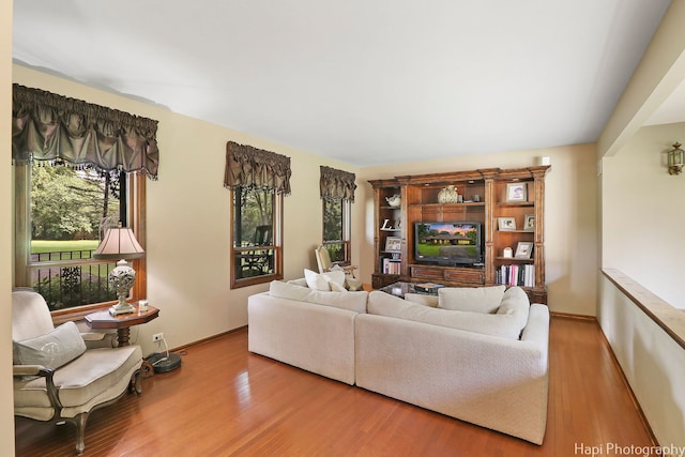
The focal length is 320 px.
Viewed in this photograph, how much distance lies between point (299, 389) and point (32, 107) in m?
3.03

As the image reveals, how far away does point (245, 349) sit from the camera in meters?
3.56

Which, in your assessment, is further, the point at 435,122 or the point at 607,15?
the point at 435,122

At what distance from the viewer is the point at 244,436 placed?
2.10 meters

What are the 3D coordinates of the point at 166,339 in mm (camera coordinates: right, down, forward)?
(-1854, 1172, 3410)

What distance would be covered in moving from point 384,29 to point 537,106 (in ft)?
6.93

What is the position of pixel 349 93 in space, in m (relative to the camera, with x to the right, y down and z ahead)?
(0.06, -1.23, 2.96)

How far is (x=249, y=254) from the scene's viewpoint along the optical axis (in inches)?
176

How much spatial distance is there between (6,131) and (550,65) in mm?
3107

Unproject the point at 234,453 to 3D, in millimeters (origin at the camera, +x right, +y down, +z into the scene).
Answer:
(-644, 1346, 1939)

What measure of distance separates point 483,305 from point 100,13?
3.14m

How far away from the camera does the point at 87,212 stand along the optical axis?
2.98 meters

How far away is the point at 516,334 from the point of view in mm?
2191

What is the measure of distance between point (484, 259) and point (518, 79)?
10.4ft

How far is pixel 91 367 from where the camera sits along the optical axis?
7.32ft

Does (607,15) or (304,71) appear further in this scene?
(304,71)

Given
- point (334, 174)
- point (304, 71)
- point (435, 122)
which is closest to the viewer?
point (304, 71)

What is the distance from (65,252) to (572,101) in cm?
482

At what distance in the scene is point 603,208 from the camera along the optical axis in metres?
3.96

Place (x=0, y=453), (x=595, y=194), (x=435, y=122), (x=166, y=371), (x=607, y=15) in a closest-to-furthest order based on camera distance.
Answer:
(x=0, y=453), (x=607, y=15), (x=166, y=371), (x=435, y=122), (x=595, y=194)

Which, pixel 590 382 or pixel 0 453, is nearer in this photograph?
pixel 0 453

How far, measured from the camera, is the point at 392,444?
2.01 metres

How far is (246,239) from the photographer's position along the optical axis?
14.5 feet
